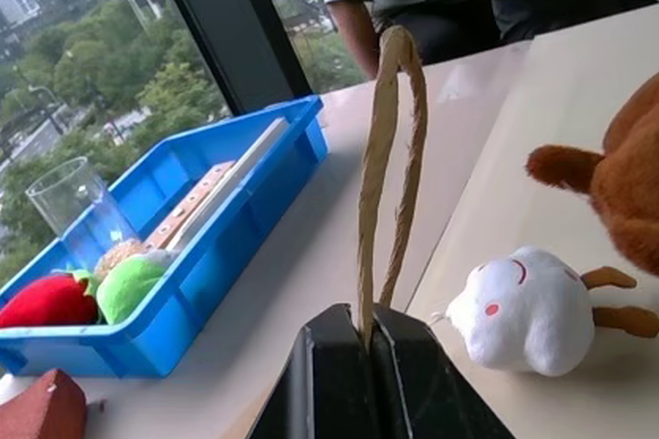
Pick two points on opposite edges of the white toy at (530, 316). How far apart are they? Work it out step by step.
Actual span ≈ 9.0 cm
Opposite edges: (466, 344), (628, 274)
Span in pixels = √((628 − 466)² + (344 − 274)²) = 176 px
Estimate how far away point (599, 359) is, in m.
0.301
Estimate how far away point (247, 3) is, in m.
1.044
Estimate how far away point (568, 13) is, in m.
0.824
